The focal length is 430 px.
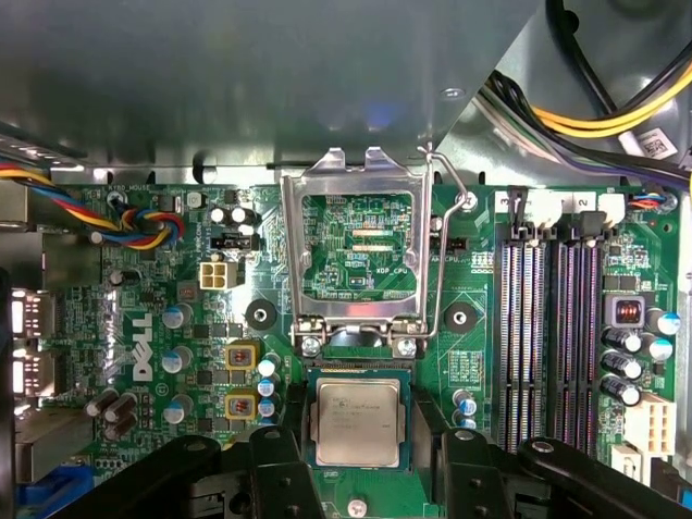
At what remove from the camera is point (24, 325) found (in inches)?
6.25

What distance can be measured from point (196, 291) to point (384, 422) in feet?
0.277

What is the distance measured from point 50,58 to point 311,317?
0.353ft

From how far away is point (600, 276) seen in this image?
15.4 centimetres

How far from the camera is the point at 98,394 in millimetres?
166

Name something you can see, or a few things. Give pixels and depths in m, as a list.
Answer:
- black-framed square socket [334, 366]: 0.158 m
- green motherboard [476, 369]: 0.161 m

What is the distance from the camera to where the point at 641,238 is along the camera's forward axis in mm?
159

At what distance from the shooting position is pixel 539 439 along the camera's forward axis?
0.361ft

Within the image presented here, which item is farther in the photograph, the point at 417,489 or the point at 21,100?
the point at 417,489

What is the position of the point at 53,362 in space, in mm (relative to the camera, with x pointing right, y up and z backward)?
(-111, -39, -161)

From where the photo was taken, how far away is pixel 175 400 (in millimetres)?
159

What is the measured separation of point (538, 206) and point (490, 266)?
0.027m

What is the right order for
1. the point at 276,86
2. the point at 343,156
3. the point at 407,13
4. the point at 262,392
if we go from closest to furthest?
1. the point at 407,13
2. the point at 276,86
3. the point at 343,156
4. the point at 262,392

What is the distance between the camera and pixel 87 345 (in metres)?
0.166

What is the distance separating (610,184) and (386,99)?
0.362 feet

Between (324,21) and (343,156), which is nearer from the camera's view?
(324,21)

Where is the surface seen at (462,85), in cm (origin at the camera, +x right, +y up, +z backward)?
(2.4, 3.6, -8.9)

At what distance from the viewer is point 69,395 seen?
0.543 feet
